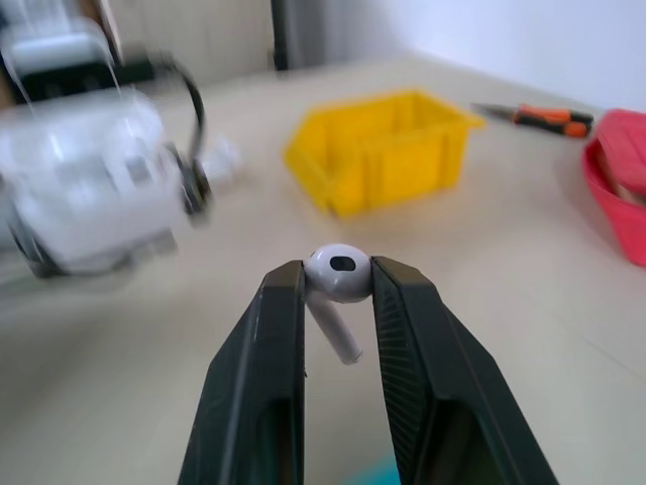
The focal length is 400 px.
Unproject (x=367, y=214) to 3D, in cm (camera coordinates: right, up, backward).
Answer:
(5.1, 2.9, -40.4)

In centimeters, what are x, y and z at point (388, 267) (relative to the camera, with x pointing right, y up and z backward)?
(1.6, -0.5, -8.9)

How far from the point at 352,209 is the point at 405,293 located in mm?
341

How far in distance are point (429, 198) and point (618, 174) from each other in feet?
0.584

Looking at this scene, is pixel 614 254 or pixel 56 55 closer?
pixel 56 55

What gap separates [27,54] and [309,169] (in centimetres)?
26.8

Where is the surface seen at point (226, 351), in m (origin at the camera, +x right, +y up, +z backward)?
(-0.015, -0.018, -0.066)

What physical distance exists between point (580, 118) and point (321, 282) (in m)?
0.608

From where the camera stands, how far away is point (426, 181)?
0.435 metres

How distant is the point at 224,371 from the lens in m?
0.063

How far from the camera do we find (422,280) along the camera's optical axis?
3.08 inches

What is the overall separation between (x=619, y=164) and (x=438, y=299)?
1.415 feet

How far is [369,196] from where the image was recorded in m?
0.414

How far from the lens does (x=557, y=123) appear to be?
54.1 cm

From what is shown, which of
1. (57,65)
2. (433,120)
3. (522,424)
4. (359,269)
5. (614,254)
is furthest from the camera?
(433,120)

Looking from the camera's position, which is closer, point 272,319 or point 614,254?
point 272,319

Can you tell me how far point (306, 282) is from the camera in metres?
0.098

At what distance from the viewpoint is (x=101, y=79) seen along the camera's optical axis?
0.193 metres

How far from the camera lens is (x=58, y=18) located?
204 millimetres

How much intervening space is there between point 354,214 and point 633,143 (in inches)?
11.66

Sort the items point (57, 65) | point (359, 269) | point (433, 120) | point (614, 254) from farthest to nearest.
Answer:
1. point (433, 120)
2. point (614, 254)
3. point (57, 65)
4. point (359, 269)

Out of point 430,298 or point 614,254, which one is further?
point 614,254

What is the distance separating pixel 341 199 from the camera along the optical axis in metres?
0.403
